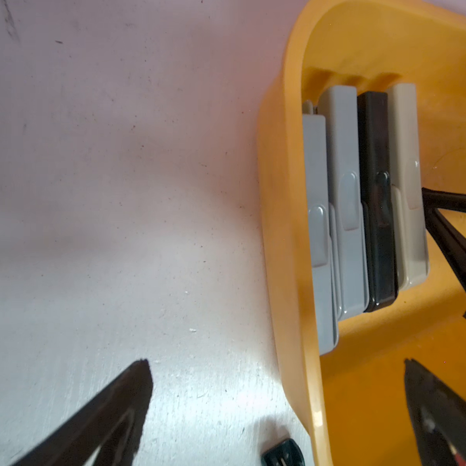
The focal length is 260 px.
Input: From the hand camera, give the beige pliers @ (409, 181)'s vertical offset from the gripper centerline. Answer in a sentence.
Output: The up/down offset of the beige pliers @ (409, 181) from the tool axis, in the end effector's frame, is 1.3 inches up.
Input: In which direction and by how much should the end effector translate sideways to align with the beige pliers @ (409, 181)? Answer in a sentence.
Output: For the fingers to line up with the beige pliers @ (409, 181), the hand should shift 3.8 inches to the right.
Input: The distance from the gripper fingertips to the black pliers @ (378, 162) is what? Answer in a sentence.
Output: The Euclidean distance from the gripper fingertips to the black pliers @ (378, 162) is 5.4 inches.
